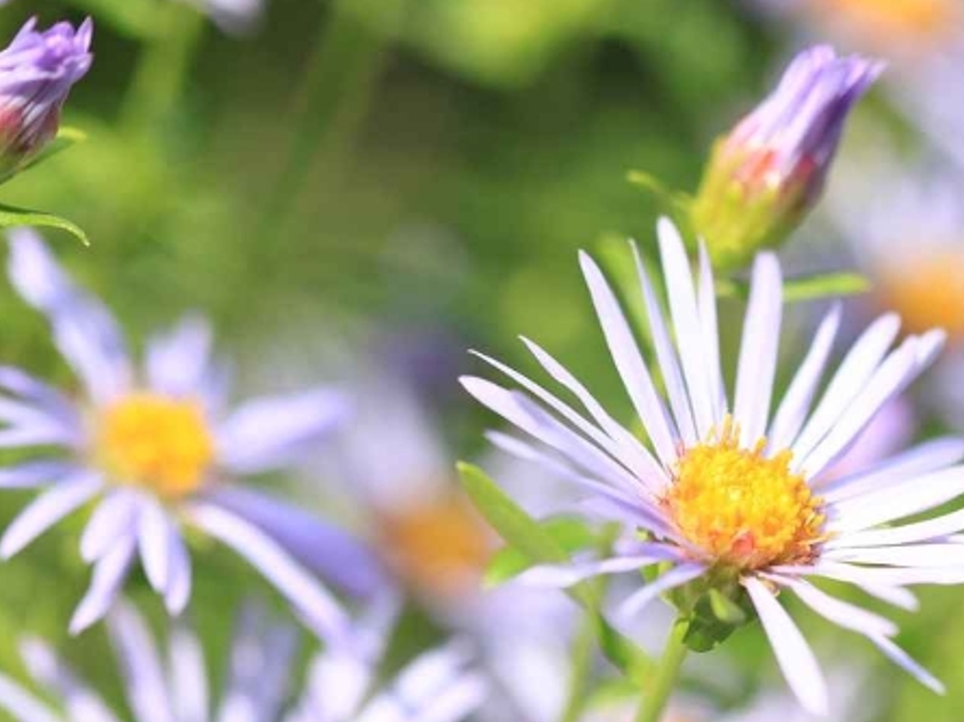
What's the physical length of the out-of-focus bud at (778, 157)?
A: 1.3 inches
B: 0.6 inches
B: 0.6 inches
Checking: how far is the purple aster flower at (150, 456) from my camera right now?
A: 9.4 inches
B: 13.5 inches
A: 9.4 inches
